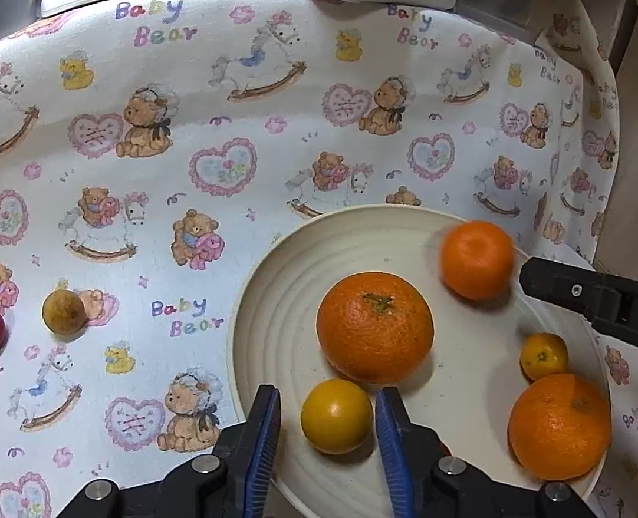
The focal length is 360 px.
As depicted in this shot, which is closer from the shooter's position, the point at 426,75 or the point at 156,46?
the point at 156,46

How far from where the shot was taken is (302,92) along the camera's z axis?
0.174 m

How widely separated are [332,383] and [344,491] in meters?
0.044

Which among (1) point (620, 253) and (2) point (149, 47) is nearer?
(2) point (149, 47)

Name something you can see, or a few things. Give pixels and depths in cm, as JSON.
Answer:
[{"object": "teddy-bear cloth", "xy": [161, 157], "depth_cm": 16.8}, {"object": "cream plate", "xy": [266, 293], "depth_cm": 16.8}, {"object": "tiny citrus", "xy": [543, 355], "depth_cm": 15.3}, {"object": "large tangerine", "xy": [374, 326], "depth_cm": 13.5}, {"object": "blurred tangerine", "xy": [477, 259], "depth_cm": 17.9}, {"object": "small yellow-orange citrus", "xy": [336, 414], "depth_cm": 11.2}]

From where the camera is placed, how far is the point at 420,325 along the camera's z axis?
0.140 metres

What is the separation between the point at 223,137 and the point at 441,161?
0.141 metres

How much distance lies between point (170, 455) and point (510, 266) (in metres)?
0.194

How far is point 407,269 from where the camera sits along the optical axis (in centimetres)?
20.7

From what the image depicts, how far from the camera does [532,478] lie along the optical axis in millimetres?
123

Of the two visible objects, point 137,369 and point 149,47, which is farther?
point 137,369

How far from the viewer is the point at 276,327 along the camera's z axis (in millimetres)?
164

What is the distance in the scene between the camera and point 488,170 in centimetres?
23.3

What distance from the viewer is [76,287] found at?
17.2cm

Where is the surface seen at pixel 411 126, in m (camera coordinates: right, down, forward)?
(0.057, -0.084, 0.210)

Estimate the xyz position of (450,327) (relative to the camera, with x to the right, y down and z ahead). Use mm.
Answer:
(71, 36, 183)

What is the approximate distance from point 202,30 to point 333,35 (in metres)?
0.064

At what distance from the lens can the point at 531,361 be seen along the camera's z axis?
158 mm
